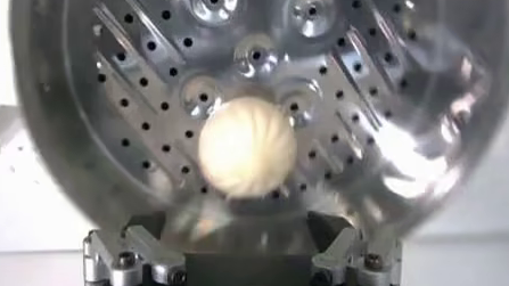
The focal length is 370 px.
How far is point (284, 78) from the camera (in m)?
0.298
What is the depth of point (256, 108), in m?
0.275
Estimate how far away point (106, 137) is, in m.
0.291
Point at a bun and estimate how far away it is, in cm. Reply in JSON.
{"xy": [246, 144], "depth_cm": 26.8}
